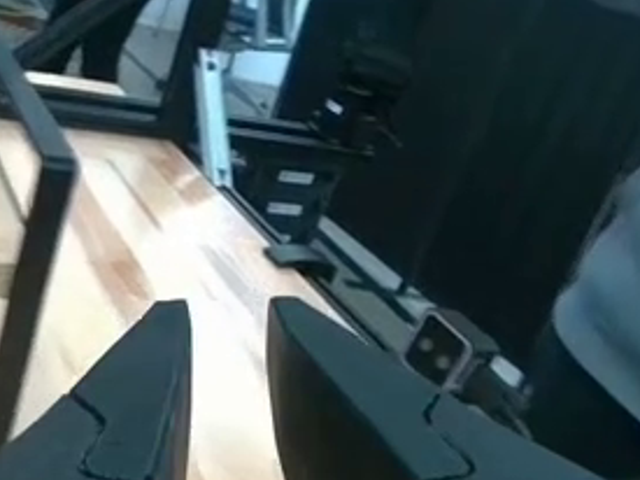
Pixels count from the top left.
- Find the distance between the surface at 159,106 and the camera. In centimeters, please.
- 80.9 cm.
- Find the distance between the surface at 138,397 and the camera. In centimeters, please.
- 7.2 cm.
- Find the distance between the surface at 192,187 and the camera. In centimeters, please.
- 71.4 cm.
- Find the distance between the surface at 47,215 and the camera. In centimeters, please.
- 19.2 cm.
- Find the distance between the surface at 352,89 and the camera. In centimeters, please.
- 94.9 cm.
